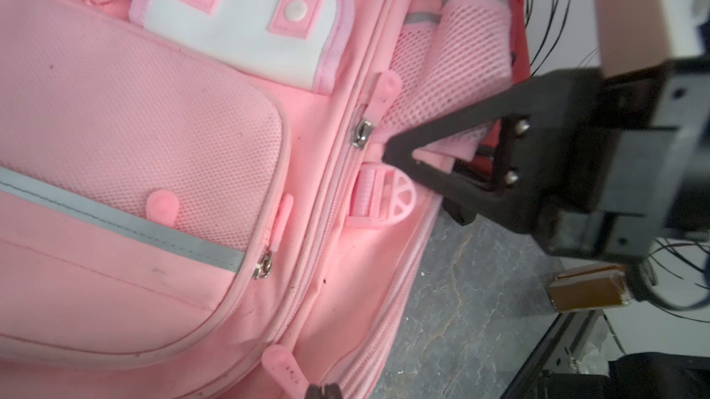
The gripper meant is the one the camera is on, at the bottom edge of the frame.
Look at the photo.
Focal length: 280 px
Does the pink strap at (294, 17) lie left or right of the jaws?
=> Left.
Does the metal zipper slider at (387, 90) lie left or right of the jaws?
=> Right.
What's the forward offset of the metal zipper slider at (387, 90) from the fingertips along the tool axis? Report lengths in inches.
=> 4.3 in.
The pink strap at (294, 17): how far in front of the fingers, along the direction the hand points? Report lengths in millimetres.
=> 132 mm.
